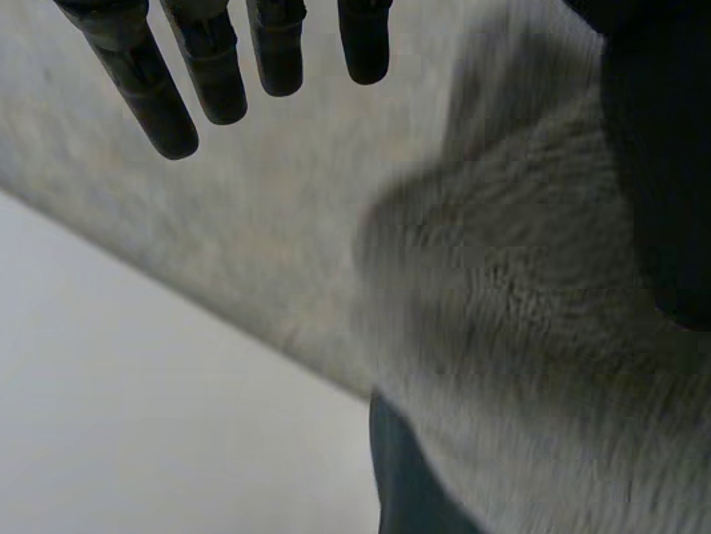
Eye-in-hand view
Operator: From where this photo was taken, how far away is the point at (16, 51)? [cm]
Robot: 49.8 cm
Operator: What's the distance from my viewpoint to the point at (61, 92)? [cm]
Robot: 51.0 cm
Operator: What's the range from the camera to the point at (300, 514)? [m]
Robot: 0.520 m
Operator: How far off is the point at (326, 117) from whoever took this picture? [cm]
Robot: 52.6 cm
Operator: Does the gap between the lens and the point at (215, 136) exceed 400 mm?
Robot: yes
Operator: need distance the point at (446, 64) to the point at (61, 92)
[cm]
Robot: 37.2 cm
